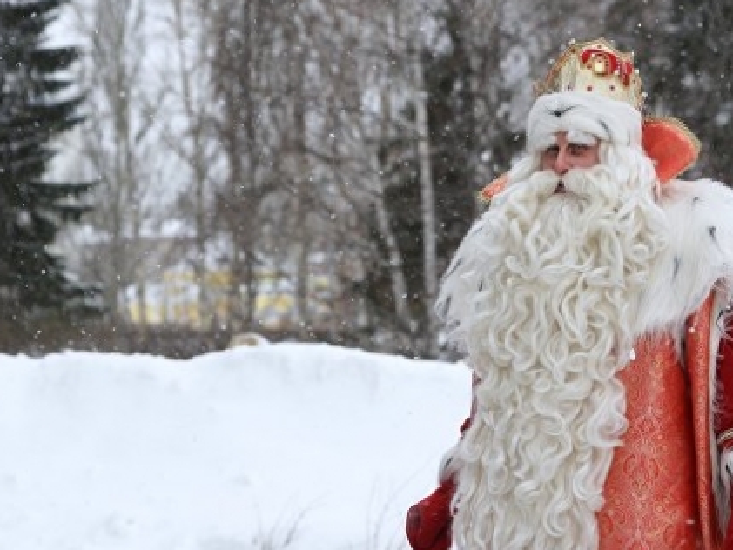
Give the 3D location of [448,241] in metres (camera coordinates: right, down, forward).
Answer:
(1.04, -0.43, 14.17)

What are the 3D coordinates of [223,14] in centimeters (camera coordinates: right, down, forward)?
(-212, -386, 1661)

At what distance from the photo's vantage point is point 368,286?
1472cm

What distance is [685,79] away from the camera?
14891 mm

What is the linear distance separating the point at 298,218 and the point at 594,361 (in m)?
13.0

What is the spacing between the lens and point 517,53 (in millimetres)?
14184

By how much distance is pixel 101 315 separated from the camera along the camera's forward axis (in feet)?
59.8

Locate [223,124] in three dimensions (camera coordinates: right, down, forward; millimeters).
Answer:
(-2125, -2245, 16686)

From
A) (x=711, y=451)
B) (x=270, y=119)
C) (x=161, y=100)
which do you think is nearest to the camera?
(x=711, y=451)

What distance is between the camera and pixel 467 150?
45.9 feet

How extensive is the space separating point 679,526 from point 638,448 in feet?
0.64

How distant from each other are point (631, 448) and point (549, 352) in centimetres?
28

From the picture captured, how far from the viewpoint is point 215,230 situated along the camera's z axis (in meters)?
17.5

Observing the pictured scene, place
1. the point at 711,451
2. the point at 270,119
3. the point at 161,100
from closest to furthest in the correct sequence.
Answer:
the point at 711,451, the point at 270,119, the point at 161,100

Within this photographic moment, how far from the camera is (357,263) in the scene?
15289 mm

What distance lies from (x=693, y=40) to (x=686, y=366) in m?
13.0

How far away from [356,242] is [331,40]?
2.65 meters

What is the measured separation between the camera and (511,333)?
8.53ft

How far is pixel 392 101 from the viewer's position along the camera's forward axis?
14629 mm

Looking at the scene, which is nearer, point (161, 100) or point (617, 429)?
point (617, 429)

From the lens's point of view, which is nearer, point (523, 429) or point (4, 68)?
point (523, 429)

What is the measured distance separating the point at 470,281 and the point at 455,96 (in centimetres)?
1173
